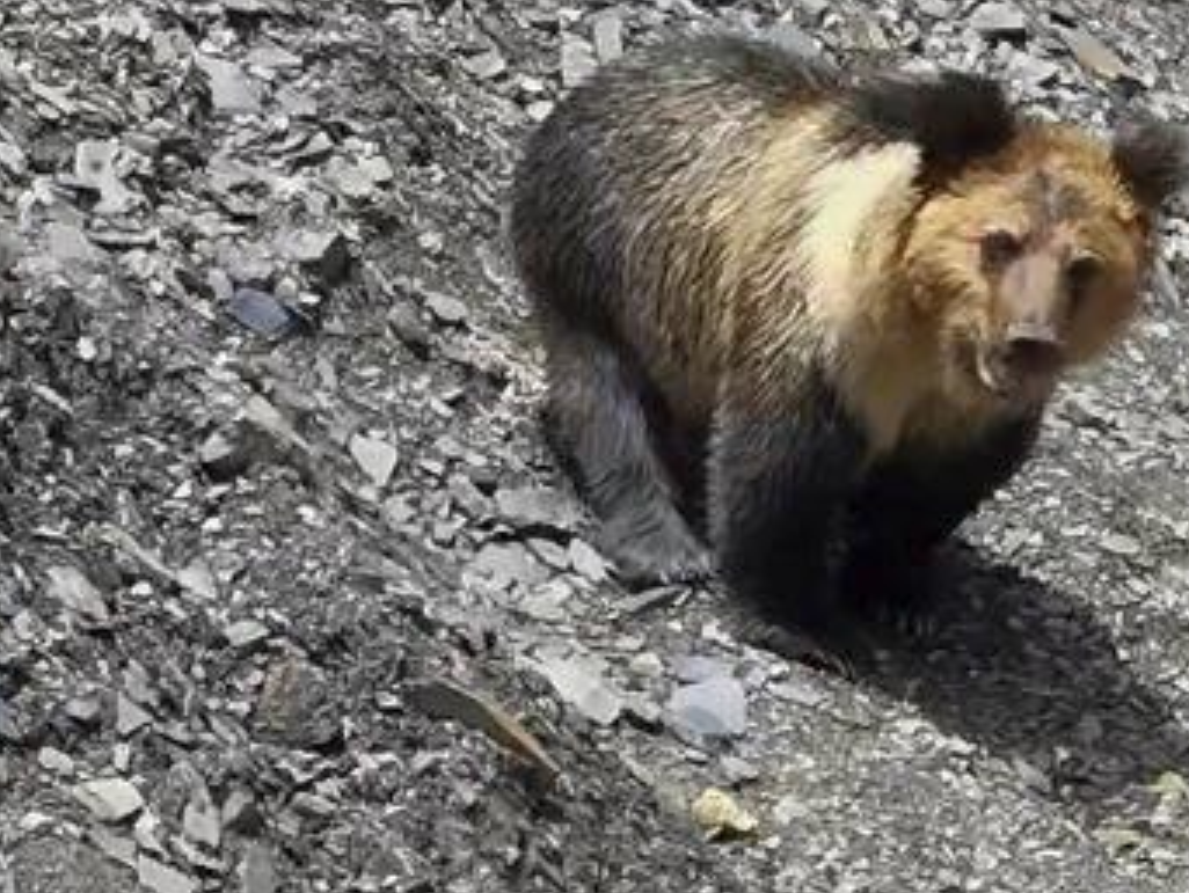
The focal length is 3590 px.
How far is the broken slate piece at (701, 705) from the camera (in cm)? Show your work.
Edge pixels: (665, 709), (748, 709)
Physical span ≈ 24.9 cm
Span in the image = 748 - 665 = 83 px
Depth = focal length * physical span / span in the image = 3590 * 24.9 / 83 = 1077.0 cm
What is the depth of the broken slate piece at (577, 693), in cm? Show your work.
Edge pixels: (542, 651), (614, 723)
Physical span ≈ 30.3 cm
Span in the image = sqrt((614 - 542)^2 + (723 - 651)^2) = 102 px
Depth = focal length * physical span / span in the image = 3590 * 30.3 / 102 = 1066.4 cm
